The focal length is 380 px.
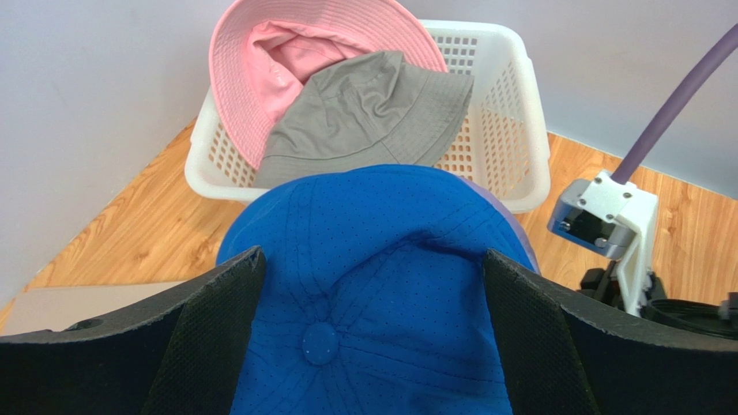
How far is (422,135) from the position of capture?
0.458 meters

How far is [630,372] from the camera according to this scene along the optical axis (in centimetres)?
6.4

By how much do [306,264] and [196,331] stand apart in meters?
0.055

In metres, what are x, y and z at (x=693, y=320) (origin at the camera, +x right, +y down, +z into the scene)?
(0.164, 0.056, 0.191)

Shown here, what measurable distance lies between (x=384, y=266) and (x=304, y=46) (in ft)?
1.296

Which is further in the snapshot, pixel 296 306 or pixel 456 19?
pixel 456 19

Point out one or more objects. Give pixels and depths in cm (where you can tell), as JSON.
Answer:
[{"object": "upturned pink hat", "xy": [260, 52], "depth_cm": 42.6}, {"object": "white mesh basket", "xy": [493, 112]}, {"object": "blue cap", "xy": [364, 217]}, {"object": "grey hat", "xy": [372, 112], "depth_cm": 46.3}]

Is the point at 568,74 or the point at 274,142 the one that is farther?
the point at 568,74

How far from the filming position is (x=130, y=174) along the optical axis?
473 millimetres

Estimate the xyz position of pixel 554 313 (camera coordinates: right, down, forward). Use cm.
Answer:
(4.4, 2.5, 9.1)

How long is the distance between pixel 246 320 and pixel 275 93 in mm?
379

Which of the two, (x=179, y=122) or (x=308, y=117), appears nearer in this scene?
(x=308, y=117)

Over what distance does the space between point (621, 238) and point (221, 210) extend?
411 mm

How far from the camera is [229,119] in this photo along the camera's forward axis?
408 mm

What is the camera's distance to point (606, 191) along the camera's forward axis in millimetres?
193

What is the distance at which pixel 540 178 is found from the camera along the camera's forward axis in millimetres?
346

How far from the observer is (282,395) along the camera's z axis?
146mm

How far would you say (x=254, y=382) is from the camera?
14.5cm
